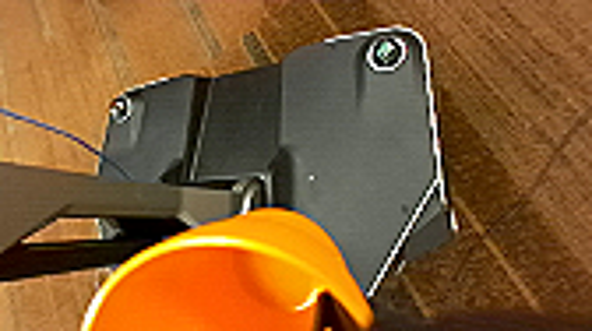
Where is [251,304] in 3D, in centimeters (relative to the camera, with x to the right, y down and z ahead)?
(-2.4, 7.6, 17.4)

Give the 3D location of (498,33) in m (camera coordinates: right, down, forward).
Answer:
(0.433, -0.282, 0.677)

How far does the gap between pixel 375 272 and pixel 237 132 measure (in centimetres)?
32.3

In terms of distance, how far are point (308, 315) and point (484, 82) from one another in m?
0.688

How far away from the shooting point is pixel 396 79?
469 millimetres

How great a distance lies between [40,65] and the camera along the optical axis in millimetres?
1277

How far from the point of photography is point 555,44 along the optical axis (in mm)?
638

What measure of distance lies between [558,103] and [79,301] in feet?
4.442

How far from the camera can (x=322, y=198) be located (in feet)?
1.518

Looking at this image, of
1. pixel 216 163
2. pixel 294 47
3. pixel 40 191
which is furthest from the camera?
pixel 294 47

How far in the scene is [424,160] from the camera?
16.79 inches

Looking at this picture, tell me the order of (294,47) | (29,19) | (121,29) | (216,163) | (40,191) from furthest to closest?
1. (29,19)
2. (121,29)
3. (294,47)
4. (216,163)
5. (40,191)

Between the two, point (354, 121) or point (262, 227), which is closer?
point (262, 227)

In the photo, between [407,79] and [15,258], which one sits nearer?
[15,258]

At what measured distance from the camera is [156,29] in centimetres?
105.4

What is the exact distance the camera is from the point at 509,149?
2.101ft

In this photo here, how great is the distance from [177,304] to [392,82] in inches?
16.61

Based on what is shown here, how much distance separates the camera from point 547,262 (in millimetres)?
597

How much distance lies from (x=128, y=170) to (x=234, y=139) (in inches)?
8.73

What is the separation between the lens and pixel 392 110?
459mm

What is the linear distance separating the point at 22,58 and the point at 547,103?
1824mm

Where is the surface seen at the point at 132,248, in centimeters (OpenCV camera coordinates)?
(-21.1, 10.8, 41.3)

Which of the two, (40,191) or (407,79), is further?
(407,79)
